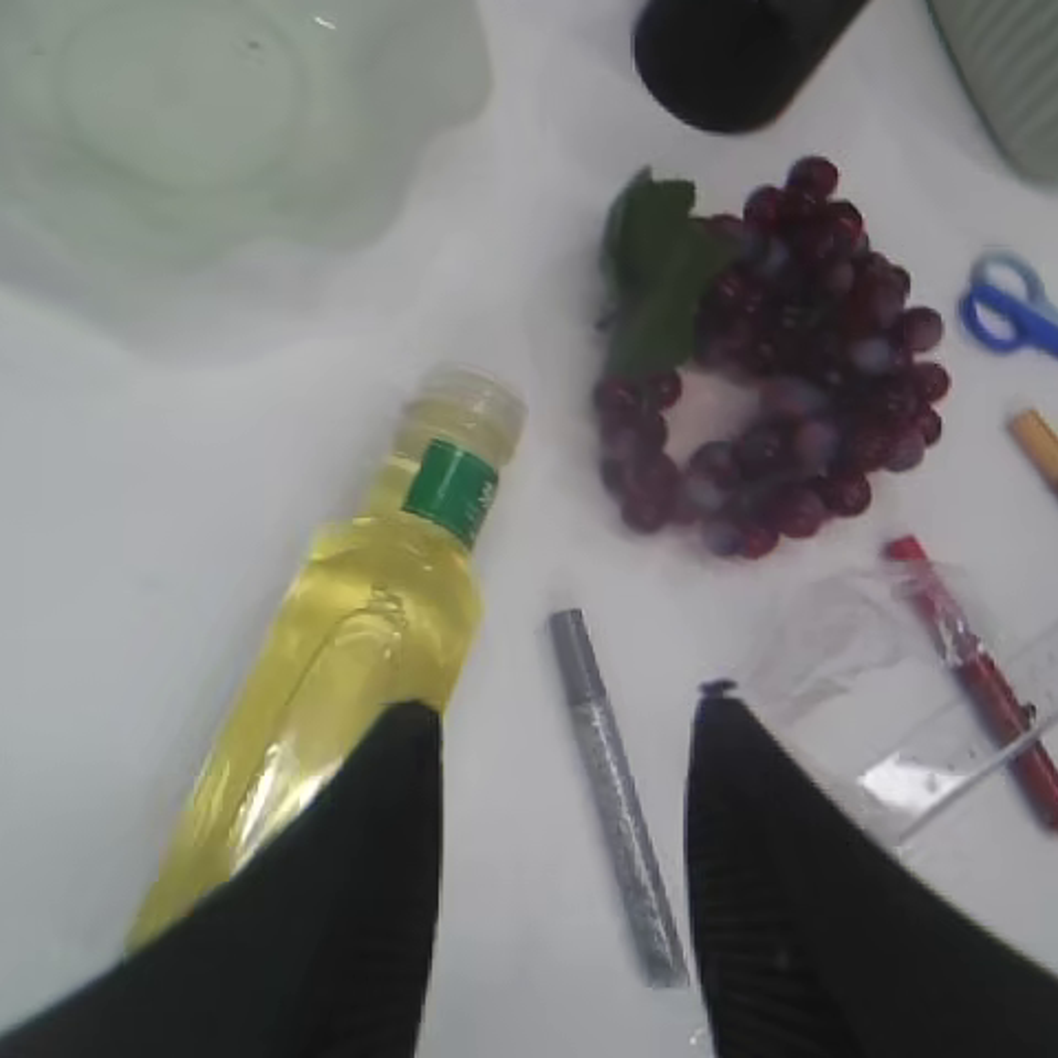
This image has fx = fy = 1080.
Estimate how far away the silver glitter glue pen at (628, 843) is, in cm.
35.6
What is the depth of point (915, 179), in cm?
51.2
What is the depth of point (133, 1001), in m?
0.07
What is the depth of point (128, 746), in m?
0.34
